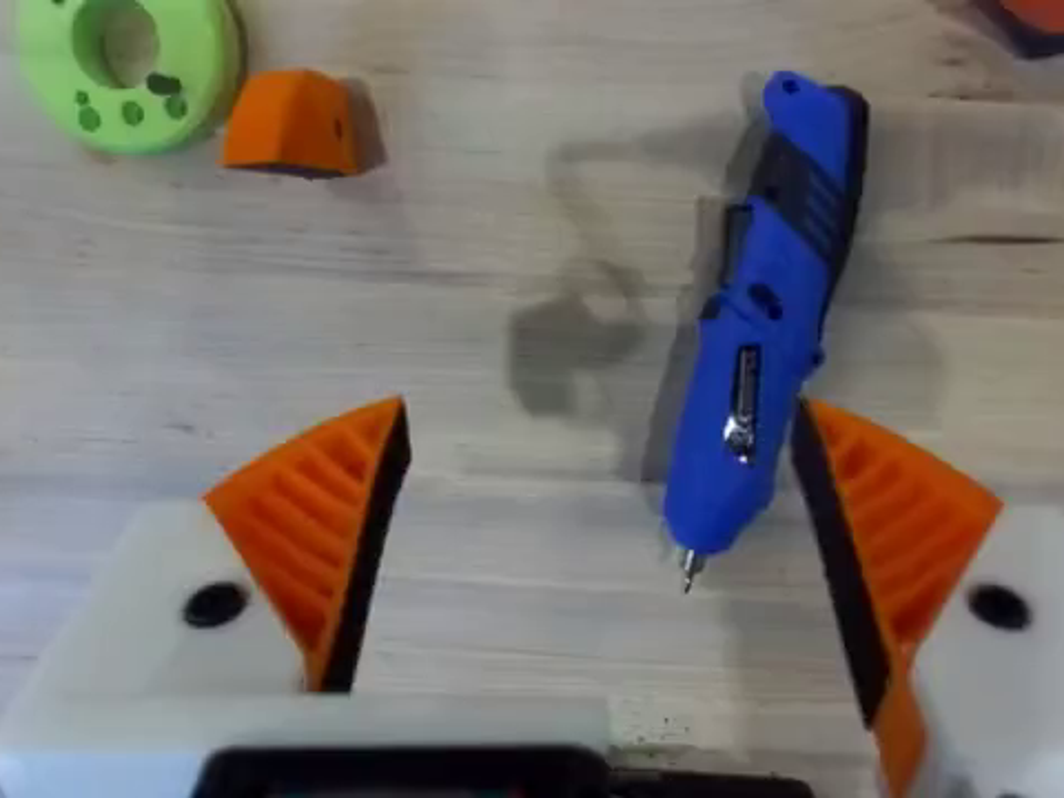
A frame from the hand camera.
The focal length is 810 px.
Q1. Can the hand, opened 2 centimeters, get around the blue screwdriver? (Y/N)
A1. N

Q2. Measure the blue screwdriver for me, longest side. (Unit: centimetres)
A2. 20.0 centimeters

